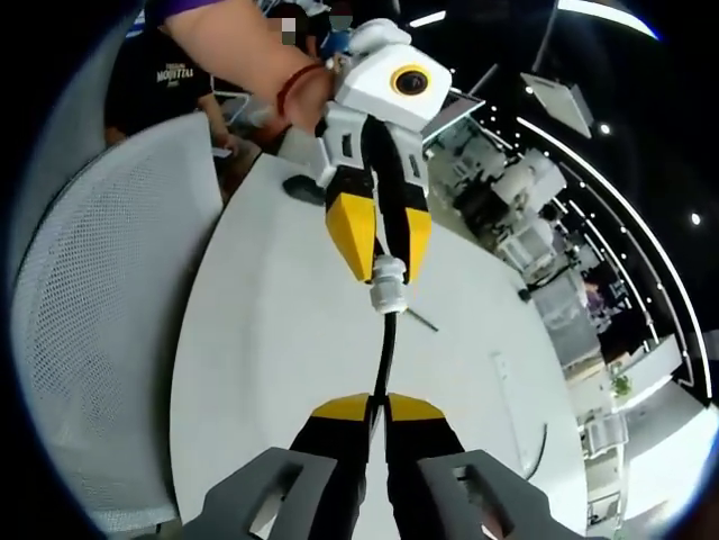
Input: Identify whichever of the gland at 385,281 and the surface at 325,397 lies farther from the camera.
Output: The surface at 325,397 is further.
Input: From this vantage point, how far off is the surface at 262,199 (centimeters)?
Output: The surface at 262,199 sits about 37.3 cm away.
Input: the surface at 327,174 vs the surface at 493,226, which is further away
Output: The surface at 493,226 is further away.
